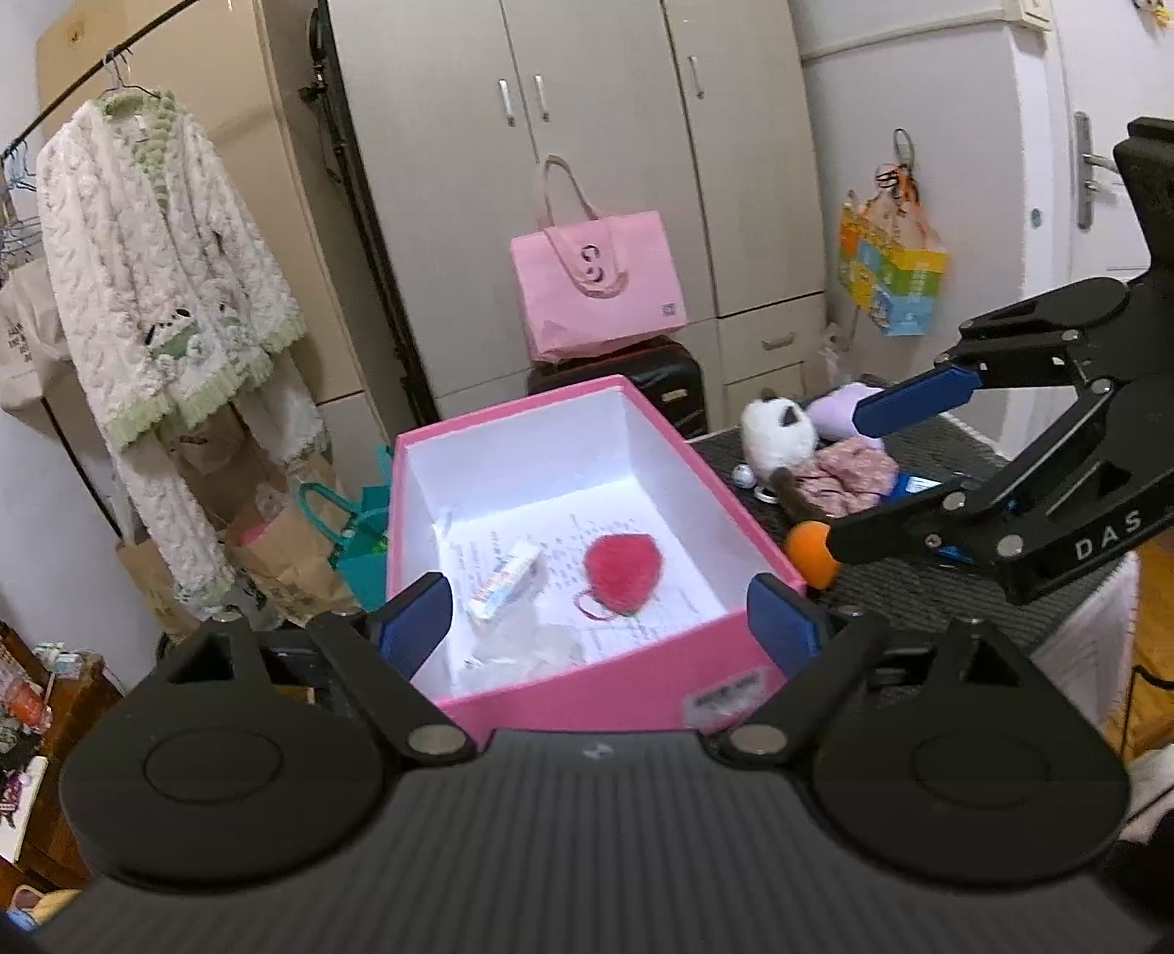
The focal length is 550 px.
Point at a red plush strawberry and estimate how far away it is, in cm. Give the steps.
Location: (622, 572)
Edge pixels: (622, 533), (622, 616)
Size in pixels = 616 - 533 = 83 px
True size ≈ 6.1 cm
Distance from the camera = focal length * true size / size in pixels = 550 * 6.1 / 83 = 40.4 cm
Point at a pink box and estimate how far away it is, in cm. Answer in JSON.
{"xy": [610, 690], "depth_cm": 23.8}
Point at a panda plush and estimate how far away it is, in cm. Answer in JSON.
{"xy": [775, 433], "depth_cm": 45.8}
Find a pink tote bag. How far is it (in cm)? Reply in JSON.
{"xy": [599, 290], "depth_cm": 106.2}
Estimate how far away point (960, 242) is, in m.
0.81
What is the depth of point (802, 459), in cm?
45.3
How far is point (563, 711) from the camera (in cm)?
23.7
